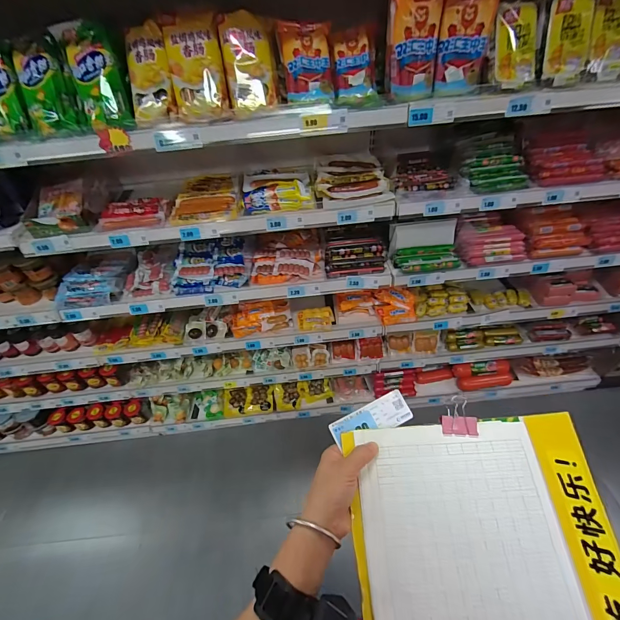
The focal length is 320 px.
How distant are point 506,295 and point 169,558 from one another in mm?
1589

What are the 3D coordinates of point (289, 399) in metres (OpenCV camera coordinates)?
(-0.093, 0.411, 1.459)

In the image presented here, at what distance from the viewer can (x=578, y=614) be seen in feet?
0.99

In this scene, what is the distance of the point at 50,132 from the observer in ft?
2.22

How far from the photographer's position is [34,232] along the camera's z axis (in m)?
0.84

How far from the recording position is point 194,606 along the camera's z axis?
1096mm

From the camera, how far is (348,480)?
0.34 m

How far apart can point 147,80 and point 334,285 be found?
25.73 inches

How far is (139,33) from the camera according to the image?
0.65 m

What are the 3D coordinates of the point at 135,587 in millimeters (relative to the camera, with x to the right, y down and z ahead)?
(-627, 998, 1139)

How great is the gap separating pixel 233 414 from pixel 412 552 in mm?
1216

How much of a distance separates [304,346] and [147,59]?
3.262ft

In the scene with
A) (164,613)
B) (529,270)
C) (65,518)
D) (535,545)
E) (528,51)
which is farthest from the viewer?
(65,518)

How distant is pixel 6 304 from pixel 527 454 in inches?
52.45

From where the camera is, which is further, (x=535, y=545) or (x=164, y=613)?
(x=164, y=613)

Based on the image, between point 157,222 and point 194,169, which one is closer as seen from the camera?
point 157,222

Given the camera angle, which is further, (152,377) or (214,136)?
(152,377)

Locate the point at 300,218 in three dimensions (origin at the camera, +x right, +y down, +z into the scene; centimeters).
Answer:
(-2.7, -24.6, 85.4)

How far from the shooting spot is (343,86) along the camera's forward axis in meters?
0.69

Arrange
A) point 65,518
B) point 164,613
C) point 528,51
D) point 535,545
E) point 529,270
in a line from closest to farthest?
point 535,545
point 528,51
point 529,270
point 164,613
point 65,518

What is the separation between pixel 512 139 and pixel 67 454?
1.97 m

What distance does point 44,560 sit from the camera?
46.48 inches

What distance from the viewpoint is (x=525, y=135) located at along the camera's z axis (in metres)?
0.90
